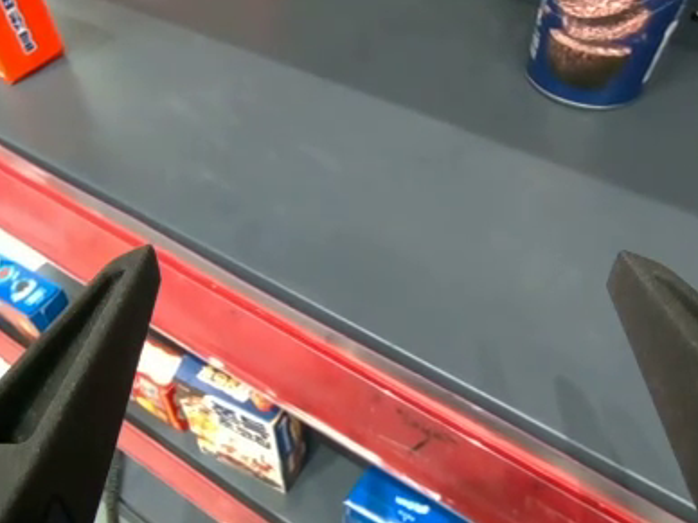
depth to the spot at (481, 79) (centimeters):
36.1
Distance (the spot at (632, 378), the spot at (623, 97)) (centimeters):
18.2
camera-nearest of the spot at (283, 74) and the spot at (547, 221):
spot at (547, 221)
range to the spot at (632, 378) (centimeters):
23.7
